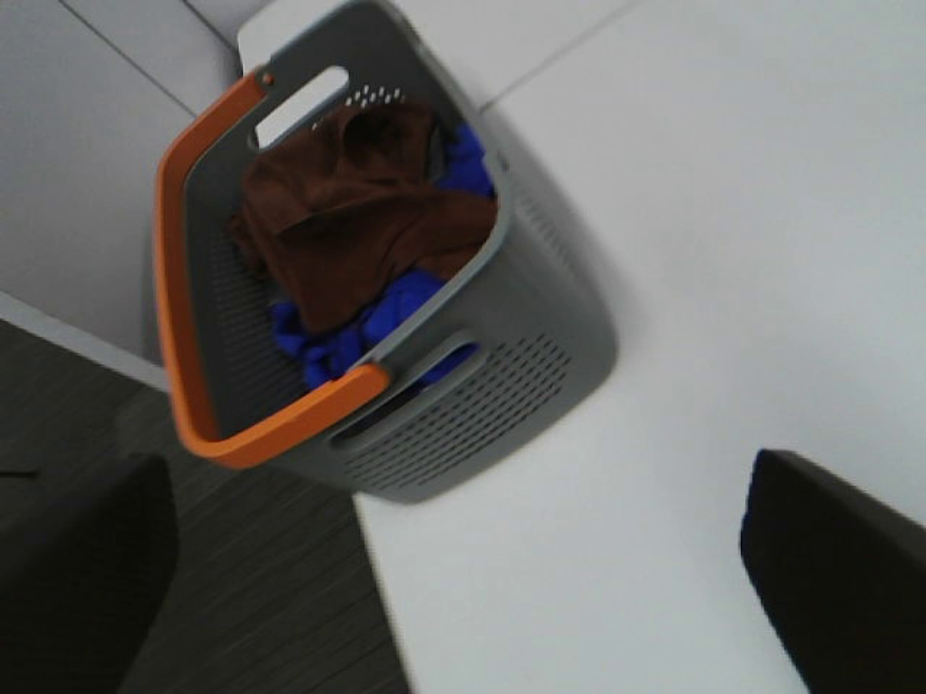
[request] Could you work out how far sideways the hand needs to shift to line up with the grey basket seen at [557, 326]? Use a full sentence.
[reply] The side-to-side move that centers the gripper on the grey basket seen at [557, 326] is 2.6 inches to the right.
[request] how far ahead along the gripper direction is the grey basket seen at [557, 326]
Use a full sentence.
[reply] In the gripper's forward direction, the gap from the tips to the grey basket seen at [557, 326] measures 12.6 inches.
